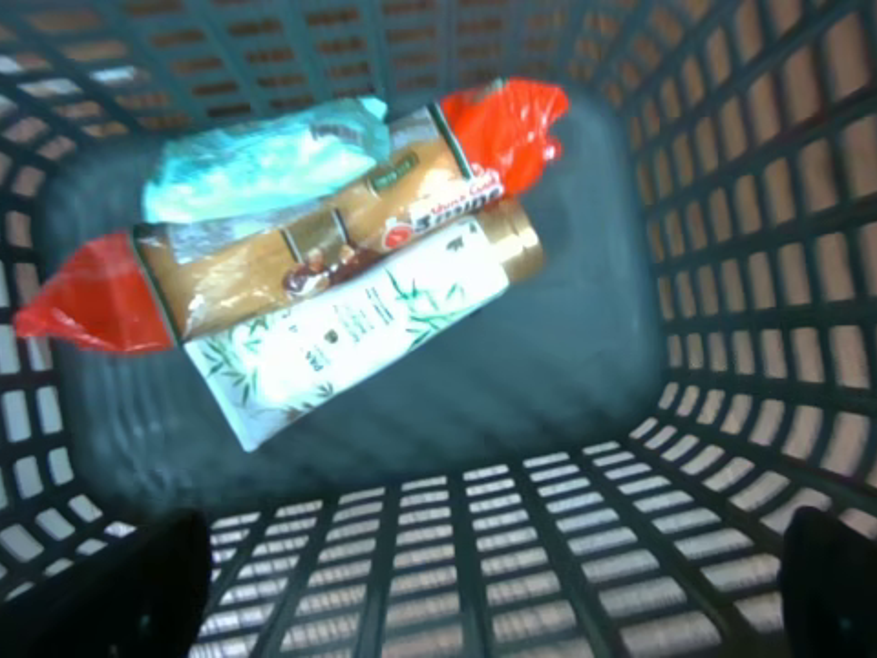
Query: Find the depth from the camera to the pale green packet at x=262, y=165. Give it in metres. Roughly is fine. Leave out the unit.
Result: 0.31
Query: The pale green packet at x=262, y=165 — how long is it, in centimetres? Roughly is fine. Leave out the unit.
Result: 13
